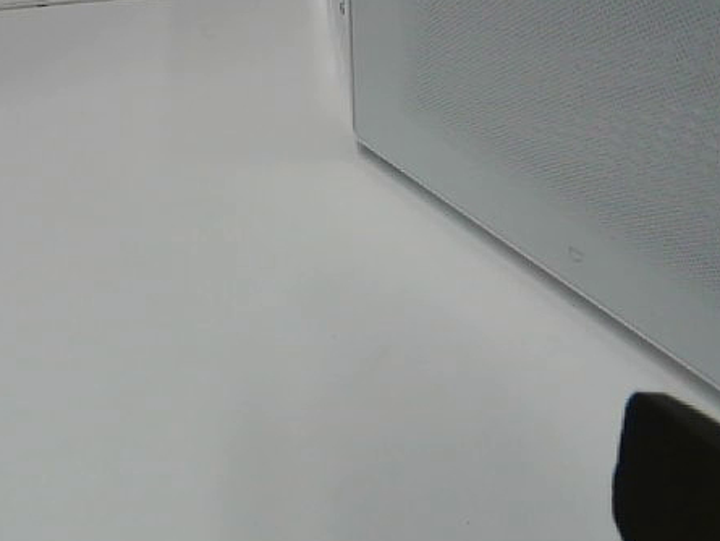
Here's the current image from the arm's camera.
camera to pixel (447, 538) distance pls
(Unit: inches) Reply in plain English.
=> From the lens, pixel (447, 538) is about 14.5 in away.
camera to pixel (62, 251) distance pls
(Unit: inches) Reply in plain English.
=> From the lens, pixel (62, 251) is about 19.2 in away.
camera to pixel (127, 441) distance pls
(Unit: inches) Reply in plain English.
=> From the lens, pixel (127, 441) is about 15.9 in away.
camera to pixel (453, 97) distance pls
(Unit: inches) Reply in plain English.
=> From the lens, pixel (453, 97) is about 16.8 in away.
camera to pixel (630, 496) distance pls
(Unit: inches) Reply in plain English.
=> From the lens, pixel (630, 496) is about 4.8 in away.
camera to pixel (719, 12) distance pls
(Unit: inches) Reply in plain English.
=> From the lens, pixel (719, 12) is about 11.3 in away.
